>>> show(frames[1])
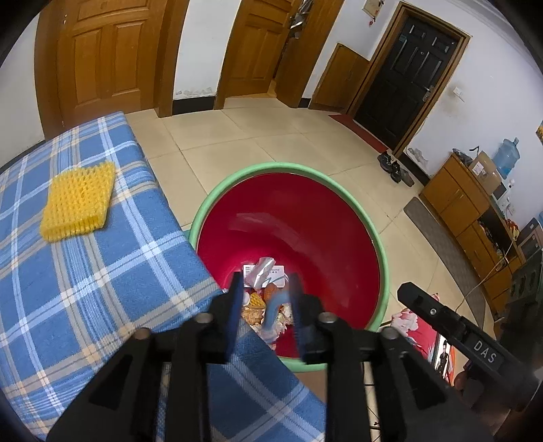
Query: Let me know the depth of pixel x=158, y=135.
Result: 43.0 inches
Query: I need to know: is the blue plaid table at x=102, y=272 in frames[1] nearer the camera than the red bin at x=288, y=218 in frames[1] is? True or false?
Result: true
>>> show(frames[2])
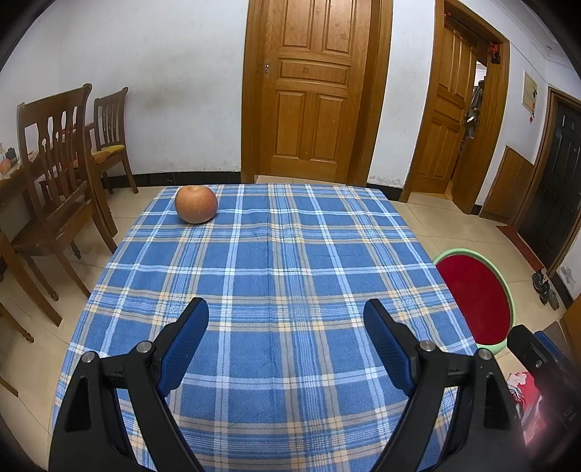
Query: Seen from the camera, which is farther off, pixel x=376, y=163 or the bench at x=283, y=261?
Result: pixel x=376, y=163
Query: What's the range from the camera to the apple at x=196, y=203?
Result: 13.4 inches
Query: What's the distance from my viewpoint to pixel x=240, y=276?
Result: 11.4 inches
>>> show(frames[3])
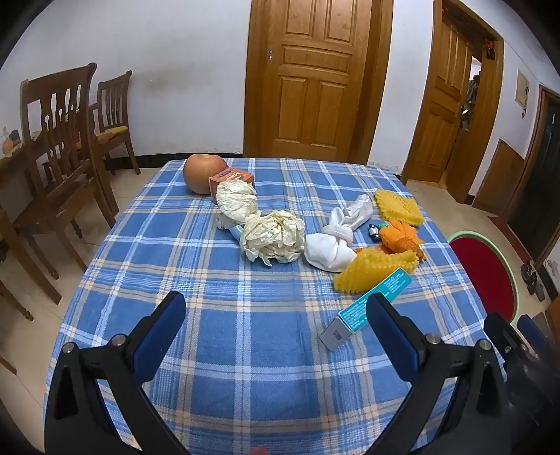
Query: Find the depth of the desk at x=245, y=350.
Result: 6.4 inches
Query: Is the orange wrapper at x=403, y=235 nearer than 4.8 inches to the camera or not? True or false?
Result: false
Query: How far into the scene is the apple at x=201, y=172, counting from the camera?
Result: 11.8 inches
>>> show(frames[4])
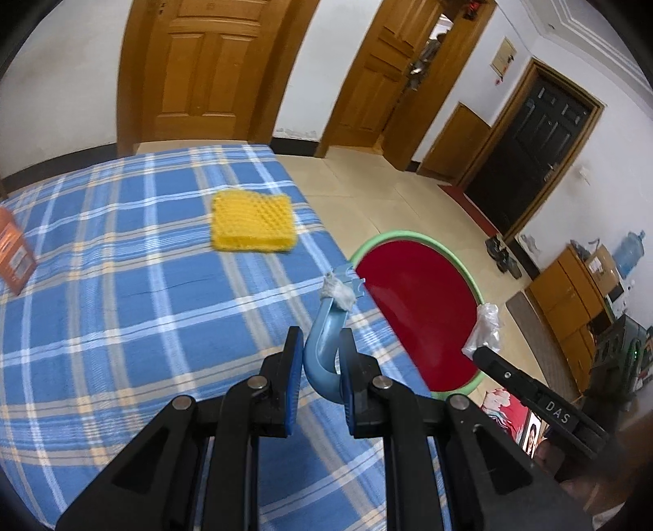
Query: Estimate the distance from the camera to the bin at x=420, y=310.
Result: 17.7 inches
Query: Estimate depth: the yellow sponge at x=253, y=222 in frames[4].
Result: 9.0 inches
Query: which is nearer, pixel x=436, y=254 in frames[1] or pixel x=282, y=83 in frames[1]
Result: pixel x=436, y=254 in frames[1]
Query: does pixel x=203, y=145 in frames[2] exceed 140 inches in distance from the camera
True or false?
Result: false
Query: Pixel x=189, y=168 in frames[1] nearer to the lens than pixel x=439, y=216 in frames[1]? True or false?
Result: true
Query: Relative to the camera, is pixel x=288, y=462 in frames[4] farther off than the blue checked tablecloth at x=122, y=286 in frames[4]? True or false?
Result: false
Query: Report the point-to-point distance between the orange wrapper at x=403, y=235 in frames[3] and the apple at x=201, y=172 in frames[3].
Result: 11.3 inches
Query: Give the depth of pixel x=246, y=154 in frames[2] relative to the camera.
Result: 61.1 inches
